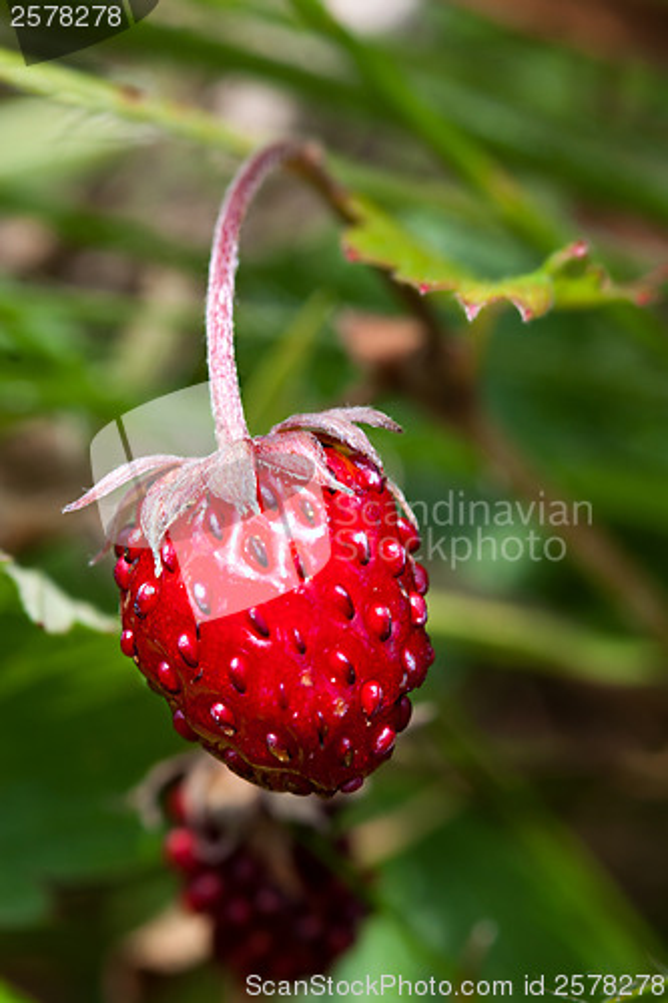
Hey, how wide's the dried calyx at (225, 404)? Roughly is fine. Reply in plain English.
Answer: Somewhere near 1 cm.
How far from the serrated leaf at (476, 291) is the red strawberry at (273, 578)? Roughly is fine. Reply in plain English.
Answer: Best guess: 2 cm.
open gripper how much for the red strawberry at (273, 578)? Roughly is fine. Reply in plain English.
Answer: Around 1 cm across.
